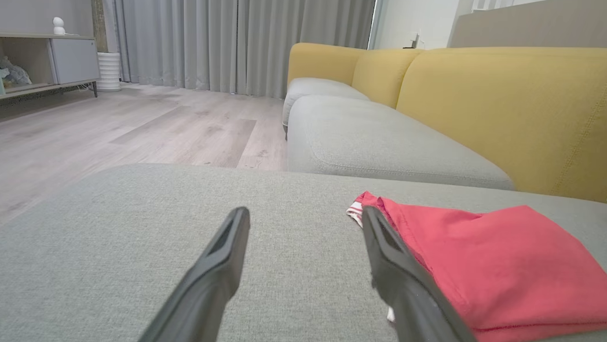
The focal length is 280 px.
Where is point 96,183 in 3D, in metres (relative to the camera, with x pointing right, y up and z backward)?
(-0.284, -0.017, -0.381)

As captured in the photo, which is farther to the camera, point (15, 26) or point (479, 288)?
point (15, 26)

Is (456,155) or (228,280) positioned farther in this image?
(456,155)

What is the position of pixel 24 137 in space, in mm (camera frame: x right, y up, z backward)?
(-1502, 183, -1471)

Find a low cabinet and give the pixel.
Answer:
(2, 64)

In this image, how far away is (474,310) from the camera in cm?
18.2

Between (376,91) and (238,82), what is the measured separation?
2171 mm

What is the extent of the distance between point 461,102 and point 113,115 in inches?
87.91

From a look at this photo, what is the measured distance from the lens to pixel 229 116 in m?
2.446

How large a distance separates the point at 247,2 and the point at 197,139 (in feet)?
7.667

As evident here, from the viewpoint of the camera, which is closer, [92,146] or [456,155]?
[456,155]

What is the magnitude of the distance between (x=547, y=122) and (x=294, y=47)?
2666mm

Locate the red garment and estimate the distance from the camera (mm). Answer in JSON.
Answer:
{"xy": [505, 266], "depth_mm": 221}

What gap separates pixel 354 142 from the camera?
2.476 ft

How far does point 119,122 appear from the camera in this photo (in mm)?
1903

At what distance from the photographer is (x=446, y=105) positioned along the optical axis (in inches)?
45.89

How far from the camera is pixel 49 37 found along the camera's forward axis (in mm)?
1958

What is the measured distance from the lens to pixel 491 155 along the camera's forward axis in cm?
87.2

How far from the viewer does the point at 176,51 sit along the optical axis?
135.67 inches
